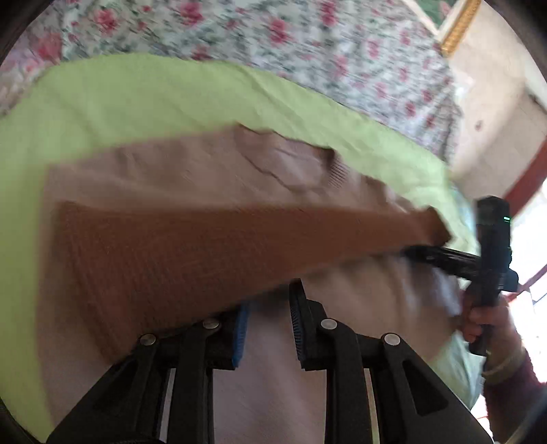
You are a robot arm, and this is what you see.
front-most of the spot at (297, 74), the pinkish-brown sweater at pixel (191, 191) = pinkish-brown sweater at pixel (191, 191)
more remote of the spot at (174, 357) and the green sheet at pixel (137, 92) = green sheet at pixel (137, 92)
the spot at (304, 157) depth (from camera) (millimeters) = 256
